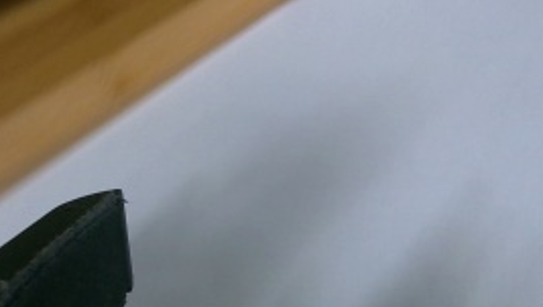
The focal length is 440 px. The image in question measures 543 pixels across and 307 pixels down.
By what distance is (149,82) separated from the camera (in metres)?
0.179

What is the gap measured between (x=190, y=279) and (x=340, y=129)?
7.9 centimetres

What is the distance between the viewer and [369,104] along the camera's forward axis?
0.584 feet

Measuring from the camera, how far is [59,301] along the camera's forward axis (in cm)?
6.8

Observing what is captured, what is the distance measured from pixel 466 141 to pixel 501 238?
4.1cm

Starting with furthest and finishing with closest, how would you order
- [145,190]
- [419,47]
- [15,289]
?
[419,47] → [145,190] → [15,289]

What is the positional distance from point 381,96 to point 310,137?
3.6 cm

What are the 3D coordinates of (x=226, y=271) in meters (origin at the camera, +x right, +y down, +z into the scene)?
(-0.014, 0.039, 0.145)

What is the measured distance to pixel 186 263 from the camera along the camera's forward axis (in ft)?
0.482

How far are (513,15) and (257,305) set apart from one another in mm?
176

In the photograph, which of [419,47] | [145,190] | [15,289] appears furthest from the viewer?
[419,47]

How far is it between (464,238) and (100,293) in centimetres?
11.9

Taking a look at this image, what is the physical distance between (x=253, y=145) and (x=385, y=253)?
0.207ft

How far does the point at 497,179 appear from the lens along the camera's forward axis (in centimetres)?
15.9

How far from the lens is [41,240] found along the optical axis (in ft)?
0.229

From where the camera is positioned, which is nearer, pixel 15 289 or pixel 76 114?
pixel 15 289

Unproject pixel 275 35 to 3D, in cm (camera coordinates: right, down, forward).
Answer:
(0.2, -5.2, 19.8)

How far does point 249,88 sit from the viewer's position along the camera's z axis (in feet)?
0.601

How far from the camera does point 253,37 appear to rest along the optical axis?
0.197 metres

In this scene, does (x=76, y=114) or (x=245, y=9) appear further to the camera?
(x=245, y=9)

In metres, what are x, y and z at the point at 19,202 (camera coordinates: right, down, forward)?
(-0.087, 0.017, 0.159)

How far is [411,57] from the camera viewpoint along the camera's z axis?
190mm
